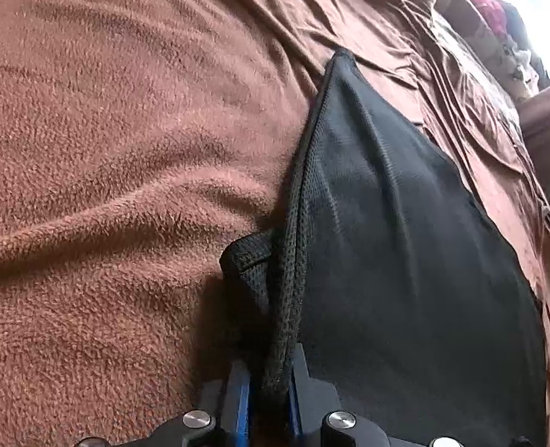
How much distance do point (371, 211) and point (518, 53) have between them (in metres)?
1.767

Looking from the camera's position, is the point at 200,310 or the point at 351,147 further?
the point at 351,147

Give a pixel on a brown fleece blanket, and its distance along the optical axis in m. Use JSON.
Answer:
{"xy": [51, 190], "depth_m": 0.093}

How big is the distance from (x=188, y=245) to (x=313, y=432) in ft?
0.245

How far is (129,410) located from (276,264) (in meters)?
0.071

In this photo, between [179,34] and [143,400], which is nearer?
[143,400]

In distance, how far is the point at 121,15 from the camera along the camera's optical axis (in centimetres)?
14.8

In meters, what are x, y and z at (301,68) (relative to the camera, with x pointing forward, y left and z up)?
(0.227, -0.019, 0.112)

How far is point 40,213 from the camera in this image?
3.46 inches

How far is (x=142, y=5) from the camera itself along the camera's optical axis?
6.30 inches

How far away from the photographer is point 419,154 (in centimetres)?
27.1

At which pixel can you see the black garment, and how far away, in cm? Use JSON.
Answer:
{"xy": [396, 268], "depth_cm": 17.9}

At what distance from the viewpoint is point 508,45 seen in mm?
1199

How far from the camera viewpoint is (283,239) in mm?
128

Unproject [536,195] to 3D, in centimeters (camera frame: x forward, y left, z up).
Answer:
(70.6, -68.8, 9.7)

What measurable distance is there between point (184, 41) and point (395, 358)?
201mm

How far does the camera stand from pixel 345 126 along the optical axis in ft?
0.687

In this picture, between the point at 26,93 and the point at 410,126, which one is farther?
the point at 410,126

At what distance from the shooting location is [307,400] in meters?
0.080
